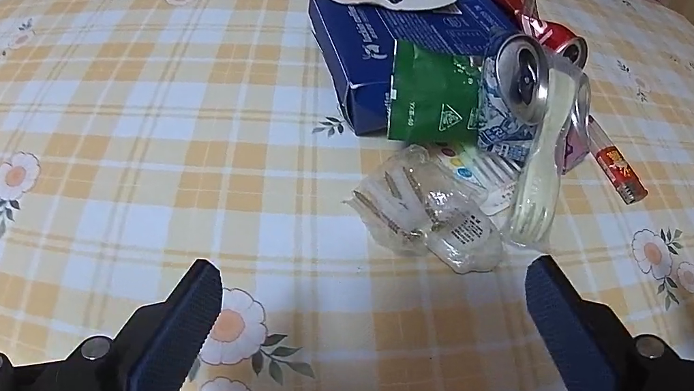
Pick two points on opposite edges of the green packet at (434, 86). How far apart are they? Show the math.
True span ~ 4.9 cm
Edge pixels: (430, 141), (438, 53)
Apparent span = sqrt((438 - 430)**2 + (141 - 53)**2) = 88 px
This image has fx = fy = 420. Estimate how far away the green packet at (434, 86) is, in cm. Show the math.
Distance = focal length * true span / apparent span = 420 * 4.9 / 88 = 23.4 cm
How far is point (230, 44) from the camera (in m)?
0.309
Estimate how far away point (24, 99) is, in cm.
23.6
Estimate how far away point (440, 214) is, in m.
0.215
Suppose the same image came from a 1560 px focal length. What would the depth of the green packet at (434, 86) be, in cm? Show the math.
Distance = focal length * true span / apparent span = 1560 * 4.9 / 88 = 86.9 cm
